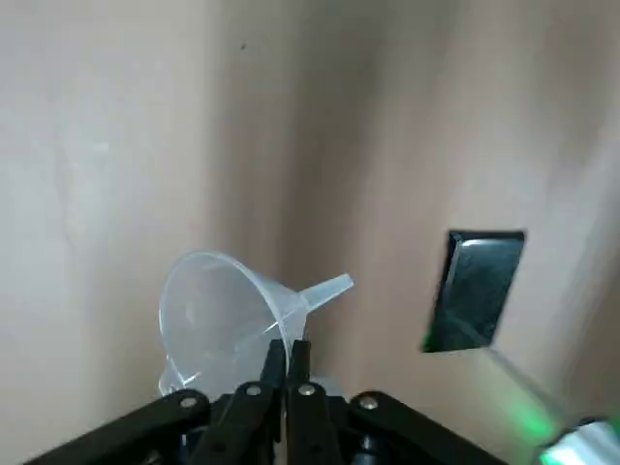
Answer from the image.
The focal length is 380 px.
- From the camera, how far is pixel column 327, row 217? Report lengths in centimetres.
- 48.2 centimetres
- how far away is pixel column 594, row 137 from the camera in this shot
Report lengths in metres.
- 0.543 metres
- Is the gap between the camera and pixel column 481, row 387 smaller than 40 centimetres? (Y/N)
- N
